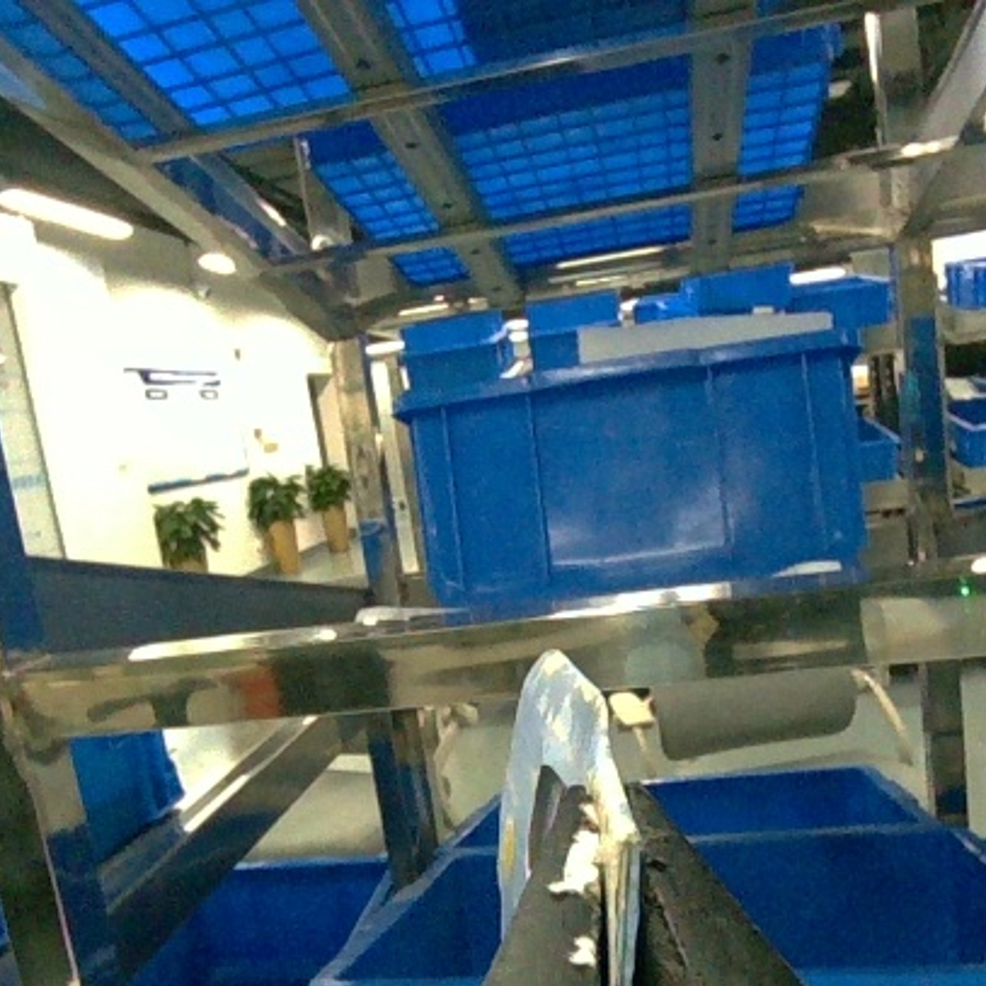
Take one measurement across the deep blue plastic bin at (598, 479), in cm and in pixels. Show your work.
True size ~ 33.1 cm
Endpoints: (422, 503), (857, 445)
Size in the image = sqrt((857 - 422)**2 + (503 - 445)**2) = 439 px
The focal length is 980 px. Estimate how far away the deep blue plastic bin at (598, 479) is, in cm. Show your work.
Depth = focal length * true size / size in the image = 980 * 33.1 / 439 = 73.9 cm
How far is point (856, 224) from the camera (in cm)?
104.8
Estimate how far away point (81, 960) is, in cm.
54.9
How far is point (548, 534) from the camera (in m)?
0.76
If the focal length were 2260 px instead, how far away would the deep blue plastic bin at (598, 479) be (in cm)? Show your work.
Depth = focal length * true size / size in the image = 2260 * 33.1 / 439 = 170.4 cm
